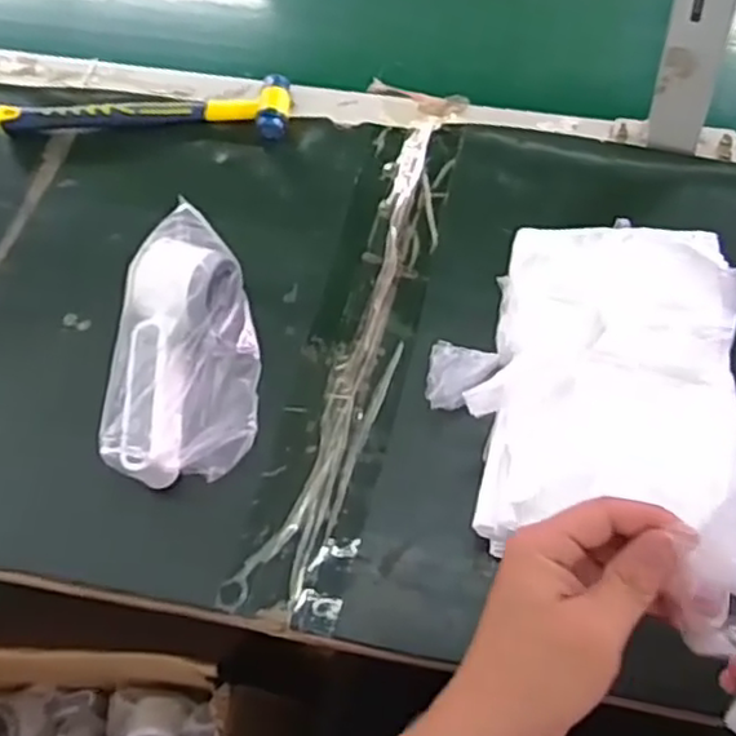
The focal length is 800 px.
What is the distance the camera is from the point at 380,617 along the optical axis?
0.47 metres

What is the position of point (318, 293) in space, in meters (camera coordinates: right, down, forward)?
(-0.029, -0.057, 0.597)

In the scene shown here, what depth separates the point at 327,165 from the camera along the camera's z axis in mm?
654

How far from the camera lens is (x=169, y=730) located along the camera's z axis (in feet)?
3.21

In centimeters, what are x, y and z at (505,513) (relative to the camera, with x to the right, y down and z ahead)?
(8.3, 8.0, 44.5)

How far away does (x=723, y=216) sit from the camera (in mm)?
572

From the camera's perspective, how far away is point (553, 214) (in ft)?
2.00

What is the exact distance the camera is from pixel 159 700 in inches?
39.08

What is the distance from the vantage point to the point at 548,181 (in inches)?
23.89

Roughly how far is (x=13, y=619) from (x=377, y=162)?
2.136ft

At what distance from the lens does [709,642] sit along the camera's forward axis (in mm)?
344

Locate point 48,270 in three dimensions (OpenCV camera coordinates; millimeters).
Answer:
(-235, -78, 650)

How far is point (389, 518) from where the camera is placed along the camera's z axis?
1.658 feet

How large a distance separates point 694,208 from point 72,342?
474 mm
